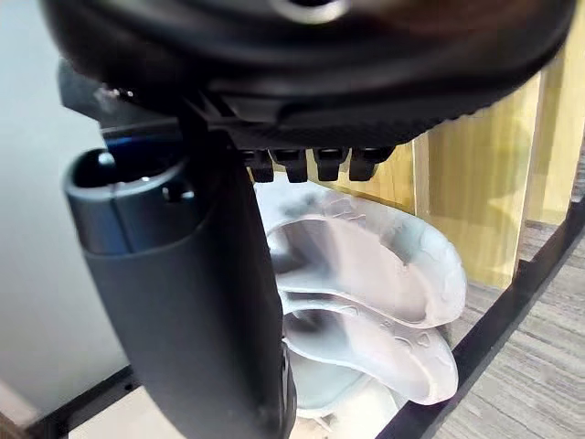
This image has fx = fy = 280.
(1) Which sits further from the lens, the point at (182,195) or the point at (449,290)?
Solution: the point at (449,290)
(2) I need the depth offset of the point at (380,240) relative to the point at (110,140), please.
Solution: The point at (380,240) is farther by 9.0 centimeters.
(3) What is the distance between the camera and the point at (539,310)?
Solution: 59.2 centimeters, roughly.
(4) How much distance lies between the point at (261,260) and the point at (182,195), point to point?
Solution: Close to 2.9 centimeters.
(5) In this picture, how far from the camera is the point at (261,260)?
Solution: 7.0 centimeters from the camera.
